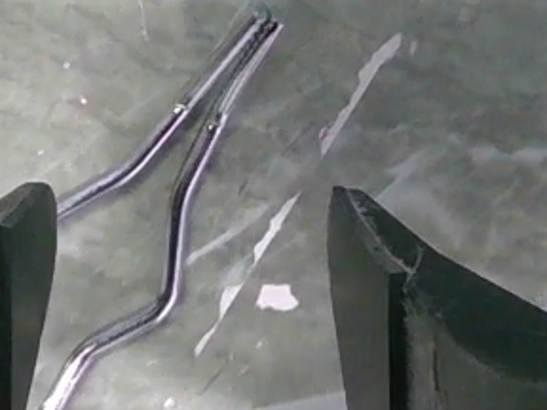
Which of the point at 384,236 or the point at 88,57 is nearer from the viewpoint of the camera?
the point at 384,236

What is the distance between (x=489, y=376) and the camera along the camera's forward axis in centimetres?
6.5

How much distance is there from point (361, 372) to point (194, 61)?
8.3 centimetres

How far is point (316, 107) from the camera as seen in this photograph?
0.593ft

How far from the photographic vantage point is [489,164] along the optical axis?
0.620 ft

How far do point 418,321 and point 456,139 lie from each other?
0.350ft

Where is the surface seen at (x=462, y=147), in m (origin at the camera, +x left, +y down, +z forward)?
(-0.042, -0.013, 0.187)

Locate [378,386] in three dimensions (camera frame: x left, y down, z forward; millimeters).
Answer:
(-13, 22, 106)

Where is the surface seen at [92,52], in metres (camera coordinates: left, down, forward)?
(0.039, -0.032, 0.171)

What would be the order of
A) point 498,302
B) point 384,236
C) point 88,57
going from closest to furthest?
point 498,302, point 384,236, point 88,57

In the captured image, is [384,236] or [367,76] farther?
[367,76]

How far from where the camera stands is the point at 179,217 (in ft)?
0.591

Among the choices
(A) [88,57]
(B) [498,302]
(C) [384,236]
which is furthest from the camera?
(A) [88,57]

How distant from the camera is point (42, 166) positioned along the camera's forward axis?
0.174 meters

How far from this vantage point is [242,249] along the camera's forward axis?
184 mm

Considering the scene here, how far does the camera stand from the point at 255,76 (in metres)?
0.178

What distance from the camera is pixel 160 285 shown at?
0.182 meters

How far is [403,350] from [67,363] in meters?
0.109

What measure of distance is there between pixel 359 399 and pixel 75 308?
3.13 inches

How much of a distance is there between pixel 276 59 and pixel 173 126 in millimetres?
27

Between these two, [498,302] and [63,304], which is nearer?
[498,302]

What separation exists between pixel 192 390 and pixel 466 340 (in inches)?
4.60

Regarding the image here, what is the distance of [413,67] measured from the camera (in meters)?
0.183
